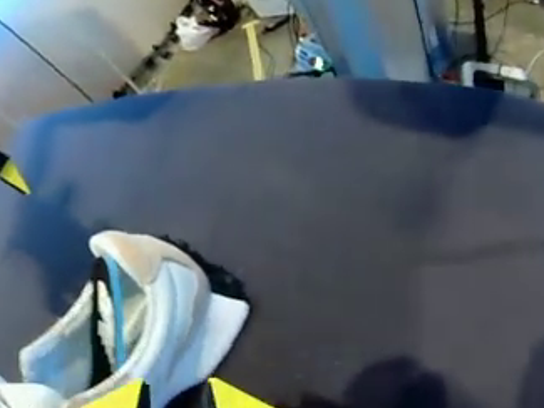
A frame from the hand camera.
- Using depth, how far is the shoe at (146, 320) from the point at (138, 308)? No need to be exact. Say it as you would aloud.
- One centimetre.
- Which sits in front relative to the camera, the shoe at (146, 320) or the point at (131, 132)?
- The shoe at (146, 320).
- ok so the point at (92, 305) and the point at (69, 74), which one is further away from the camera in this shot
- The point at (69, 74).
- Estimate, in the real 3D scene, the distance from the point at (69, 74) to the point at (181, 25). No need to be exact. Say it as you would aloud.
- Eighty-nine centimetres.
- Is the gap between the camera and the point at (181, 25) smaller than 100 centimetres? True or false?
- False.
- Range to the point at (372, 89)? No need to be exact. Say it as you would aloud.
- Thirty-five centimetres.
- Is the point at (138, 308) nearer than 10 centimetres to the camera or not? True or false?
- False.
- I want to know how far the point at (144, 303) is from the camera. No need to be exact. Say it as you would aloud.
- Twenty centimetres.
